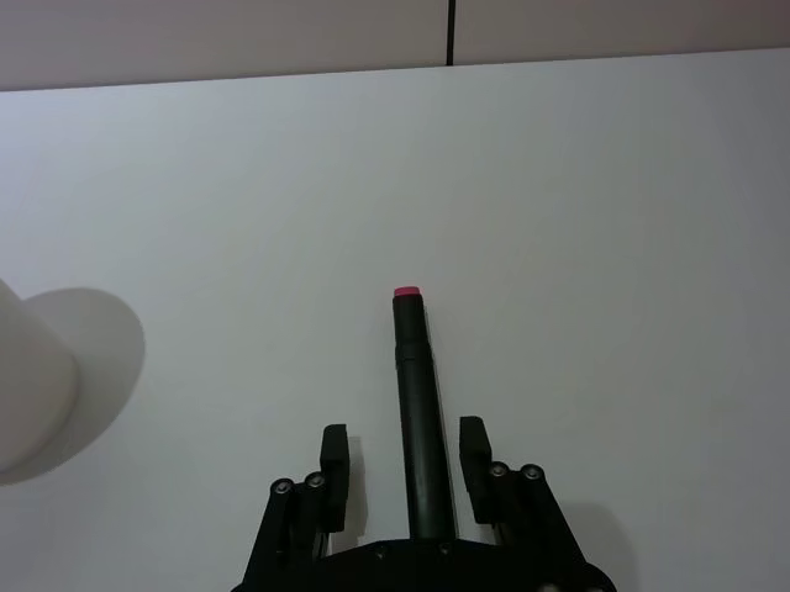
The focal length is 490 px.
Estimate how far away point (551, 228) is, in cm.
26.8
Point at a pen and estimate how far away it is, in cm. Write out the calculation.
Location: (414, 384)
Endpoints: (400, 416), (440, 412)
Apparent size = √((440 - 400)² + (416 - 412)²) = 40 px
Actual size ≈ 1.6 cm
Distance = focal length × actual size / apparent size = 490 × 1.6 / 40 = 19.6 cm
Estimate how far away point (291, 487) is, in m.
0.14
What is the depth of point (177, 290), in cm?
25.3
